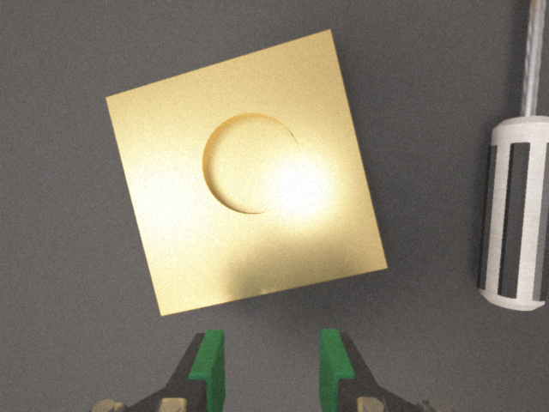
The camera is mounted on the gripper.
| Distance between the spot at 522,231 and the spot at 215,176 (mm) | 124 |
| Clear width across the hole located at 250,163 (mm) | 44 |
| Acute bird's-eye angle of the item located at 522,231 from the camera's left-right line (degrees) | 87 |
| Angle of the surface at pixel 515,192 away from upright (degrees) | 53 |
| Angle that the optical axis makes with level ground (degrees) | 83 |
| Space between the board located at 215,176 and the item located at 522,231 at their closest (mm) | 35 |
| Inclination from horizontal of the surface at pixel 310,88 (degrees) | 0 |
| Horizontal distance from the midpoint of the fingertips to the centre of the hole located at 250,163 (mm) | 72 |
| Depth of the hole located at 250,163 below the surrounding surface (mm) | 8 |
